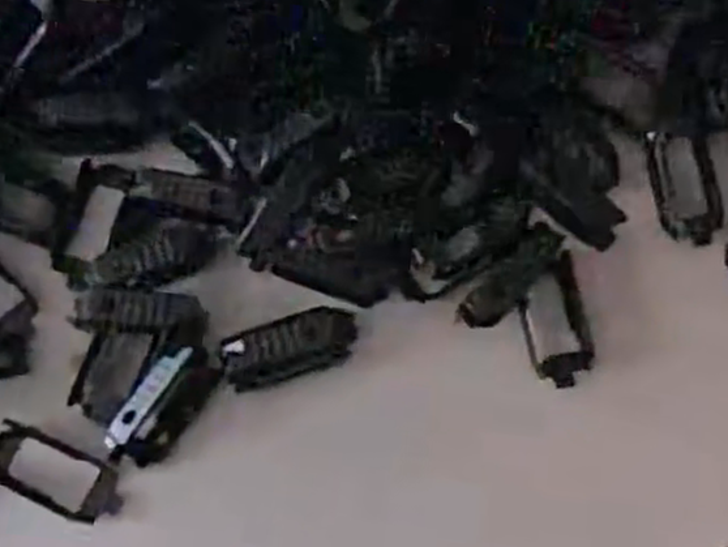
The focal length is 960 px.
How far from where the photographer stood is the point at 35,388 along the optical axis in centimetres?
36.0

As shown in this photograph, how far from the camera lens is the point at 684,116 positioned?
0.384m

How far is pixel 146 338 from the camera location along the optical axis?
358mm

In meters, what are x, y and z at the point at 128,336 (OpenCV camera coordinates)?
(-0.088, 0.023, 0.356)

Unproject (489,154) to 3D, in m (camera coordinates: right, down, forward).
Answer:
(0.050, -0.047, 0.380)

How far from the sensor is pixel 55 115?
1.193 ft

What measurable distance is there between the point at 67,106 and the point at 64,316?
0.080 meters

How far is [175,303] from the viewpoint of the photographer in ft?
1.207

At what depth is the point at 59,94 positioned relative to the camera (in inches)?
14.29

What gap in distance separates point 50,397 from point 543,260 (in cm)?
19.4

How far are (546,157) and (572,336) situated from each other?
71 millimetres

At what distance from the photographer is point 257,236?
0.376 metres

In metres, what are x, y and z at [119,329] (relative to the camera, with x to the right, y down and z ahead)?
(-0.091, 0.021, 0.356)

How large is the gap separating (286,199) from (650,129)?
14.7cm

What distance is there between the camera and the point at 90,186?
370mm

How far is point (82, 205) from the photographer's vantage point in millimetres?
370
